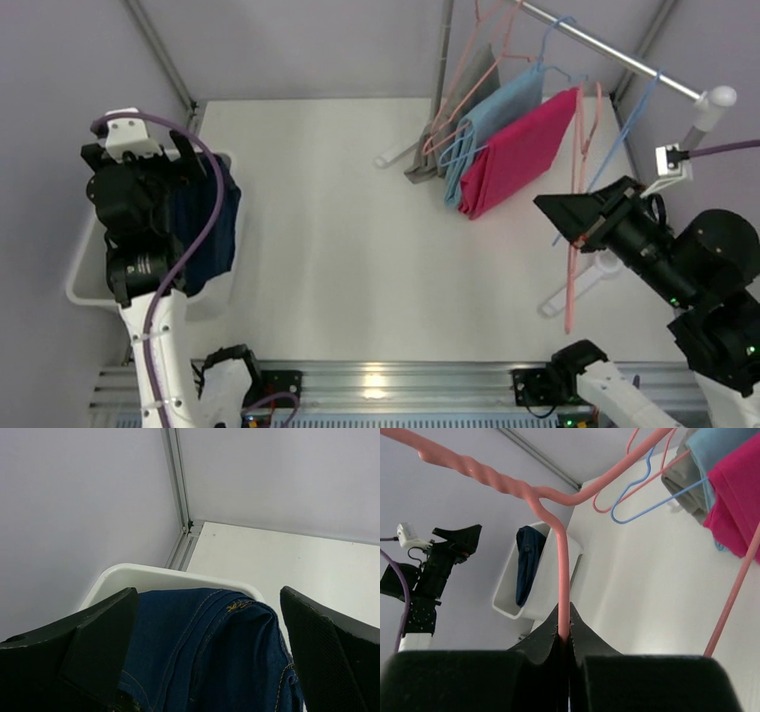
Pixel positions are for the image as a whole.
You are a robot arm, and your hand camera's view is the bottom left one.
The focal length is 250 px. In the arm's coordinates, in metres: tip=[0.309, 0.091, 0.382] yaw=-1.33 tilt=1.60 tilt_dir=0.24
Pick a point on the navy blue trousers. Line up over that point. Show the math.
Navy blue trousers: at (214, 662)
Going straight down, the gripper lands at: (217, 682)
Offset right in the picture ≈ -0.003 m
Offset up in the picture ≈ 0.019 m
Picture right, in the arm's axes = (cos(yaw), sin(yaw)) = (cos(-1.33), sin(-1.33)) = (0.238, -0.971)
Picture up, in the arm's axes = (-sin(yaw), cos(yaw)) = (0.971, 0.238)
Move = offset right * picture right + offset up * picture up = -0.003 * (0.238, -0.971) + 0.019 * (0.971, 0.238) = (0.018, 0.007) m
Target = tip + move = (0.309, 0.091) + (0.018, 0.007) = (0.327, 0.098) m
Length of the move = sqrt(0.018^2 + 0.007^2) = 0.019 m
Already lined up (within 0.02 m)? 0.019 < 0.02, so yes
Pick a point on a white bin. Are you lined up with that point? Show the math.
White bin: at (158, 576)
Going straight down, the gripper lands at: (217, 682)
Offset right in the picture ≈ -0.097 m
Offset up in the picture ≈ 0.173 m
Picture right, in the arm's axes = (cos(yaw), sin(yaw)) = (cos(-1.33), sin(-1.33)) = (0.238, -0.971)
Picture up, in the arm's axes = (-sin(yaw), cos(yaw)) = (0.971, 0.238)
Move = offset right * picture right + offset up * picture up = -0.097 * (0.238, -0.971) + 0.173 * (0.971, 0.238) = (0.145, 0.135) m
Target = tip + move = (0.309, 0.091) + (0.145, 0.135) = (0.454, 0.226) m
Length of the move = sqrt(0.145^2 + 0.135^2) = 0.198 m
Lined up (within 0.02 m)? 0.198 >= 0.02, so no
